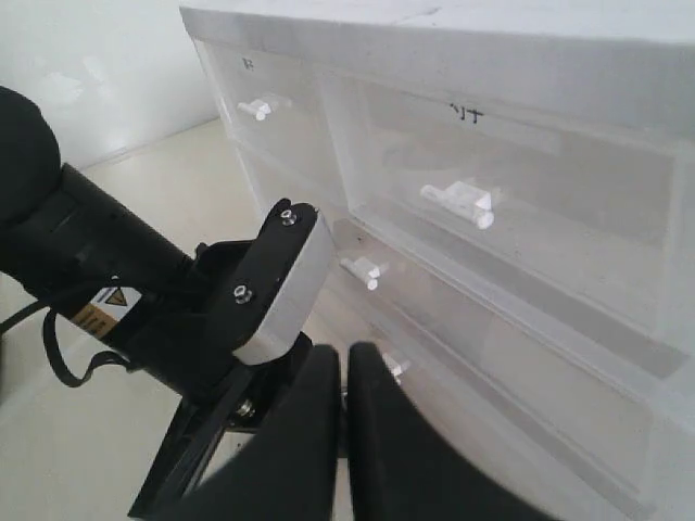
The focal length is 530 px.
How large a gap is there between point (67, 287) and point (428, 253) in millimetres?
155

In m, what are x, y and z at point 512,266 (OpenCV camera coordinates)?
(0.053, 0.010, 0.172)

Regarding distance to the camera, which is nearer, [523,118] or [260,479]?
[260,479]

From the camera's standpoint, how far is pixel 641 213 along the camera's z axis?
0.407 ft

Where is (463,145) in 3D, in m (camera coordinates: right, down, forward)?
(0.036, -0.027, 0.164)

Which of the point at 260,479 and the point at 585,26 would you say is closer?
the point at 260,479

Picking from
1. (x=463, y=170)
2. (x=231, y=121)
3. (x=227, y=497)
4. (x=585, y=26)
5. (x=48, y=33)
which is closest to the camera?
(x=227, y=497)

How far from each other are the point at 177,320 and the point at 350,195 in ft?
0.307

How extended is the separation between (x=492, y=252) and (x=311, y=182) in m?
0.127

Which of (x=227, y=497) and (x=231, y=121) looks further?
(x=231, y=121)

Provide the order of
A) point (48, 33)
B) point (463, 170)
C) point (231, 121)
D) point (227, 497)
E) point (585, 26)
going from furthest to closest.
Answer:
point (48, 33), point (231, 121), point (463, 170), point (585, 26), point (227, 497)

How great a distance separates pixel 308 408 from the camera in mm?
87

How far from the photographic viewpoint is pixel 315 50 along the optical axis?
0.196 m

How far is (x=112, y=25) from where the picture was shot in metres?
0.720

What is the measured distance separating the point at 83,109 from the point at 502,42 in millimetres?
763

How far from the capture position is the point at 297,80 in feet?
0.782

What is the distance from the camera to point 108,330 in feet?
0.792

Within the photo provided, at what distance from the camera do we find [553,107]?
121mm

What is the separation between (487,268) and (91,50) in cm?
71.2

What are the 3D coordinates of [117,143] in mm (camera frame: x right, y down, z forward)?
(-344, -136, 809)

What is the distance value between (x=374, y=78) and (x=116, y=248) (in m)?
0.143

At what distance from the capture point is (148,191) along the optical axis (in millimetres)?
721

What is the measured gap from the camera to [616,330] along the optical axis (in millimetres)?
149
